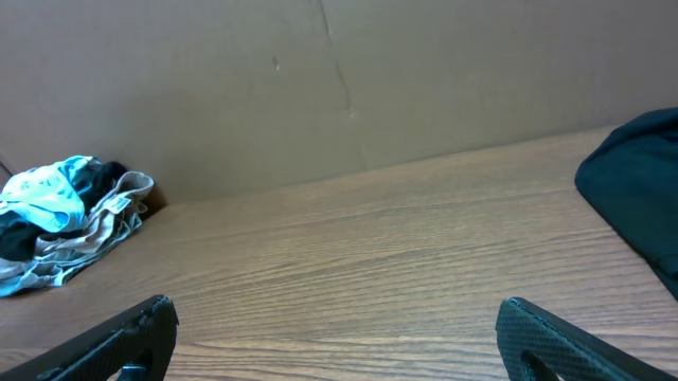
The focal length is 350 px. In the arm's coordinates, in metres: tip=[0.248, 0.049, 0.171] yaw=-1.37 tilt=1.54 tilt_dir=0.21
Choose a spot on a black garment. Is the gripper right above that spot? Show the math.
Black garment: at (636, 181)
Going straight down, the gripper lands: below the image
Offset right in the image ≈ 0.295 m
Offset up in the image ≈ 0.276 m
Image right, in the arm's axes = (cos(yaw), sin(yaw)) = (cos(-1.37), sin(-1.37)) = (0.199, -0.980)
Image up, in the arm's axes = (-sin(yaw), cos(yaw)) = (0.980, 0.199)
Move = offset right × image right + offset up × image up = 0.295 × (0.199, -0.980) + 0.276 × (0.980, 0.199) = (0.329, -0.234) m
Target = tip + move = (0.248, 0.049) + (0.329, -0.234) = (0.577, -0.185) m
Distance to move = √(0.329² + (-0.234)²) = 0.404 m
Lined up (within 0.02 m)? 0.404 ≥ 0.02, so no
